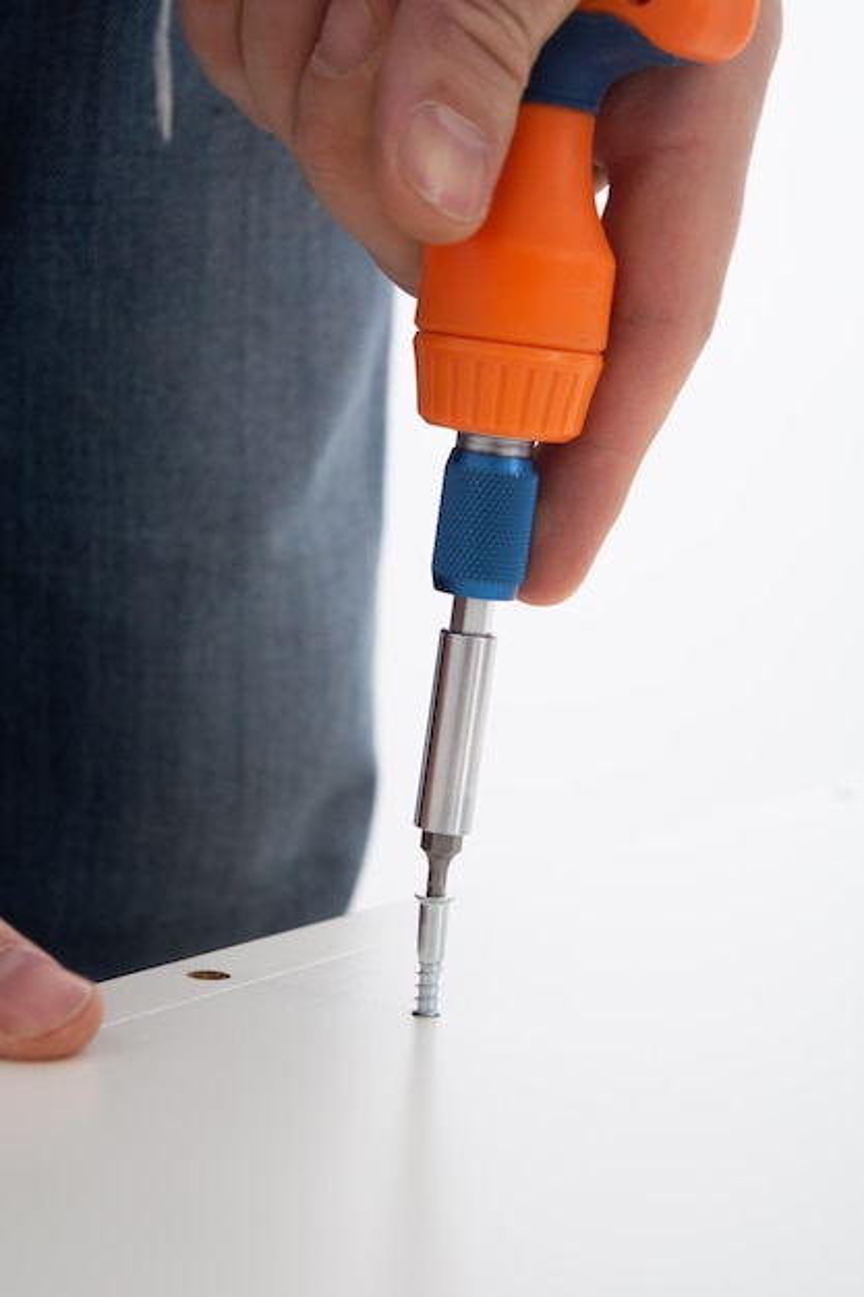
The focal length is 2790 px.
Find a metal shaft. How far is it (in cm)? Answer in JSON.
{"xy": [452, 773], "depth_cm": 47.5}
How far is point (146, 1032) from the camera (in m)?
0.461
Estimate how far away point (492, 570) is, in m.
0.469
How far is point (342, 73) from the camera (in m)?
0.458
